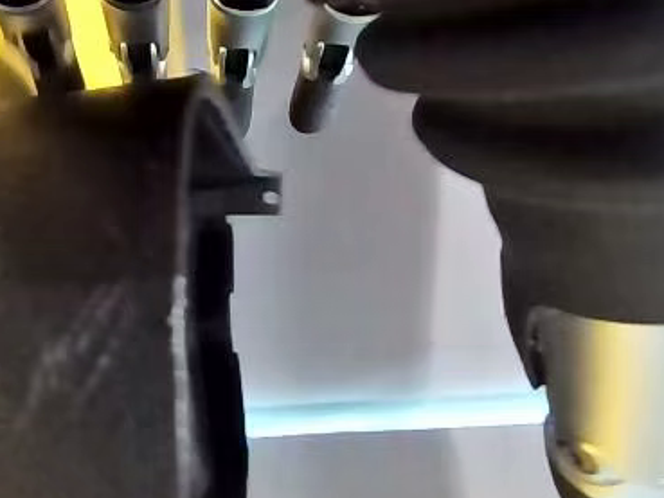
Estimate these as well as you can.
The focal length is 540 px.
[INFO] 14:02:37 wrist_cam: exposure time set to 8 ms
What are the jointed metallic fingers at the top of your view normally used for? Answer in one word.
Grasping
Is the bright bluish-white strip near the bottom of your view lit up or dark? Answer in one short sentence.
The strip is lit up.
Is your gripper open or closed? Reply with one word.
Open
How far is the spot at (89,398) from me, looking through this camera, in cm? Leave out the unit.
6.4
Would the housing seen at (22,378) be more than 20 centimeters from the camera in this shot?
no
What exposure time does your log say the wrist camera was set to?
8 ms
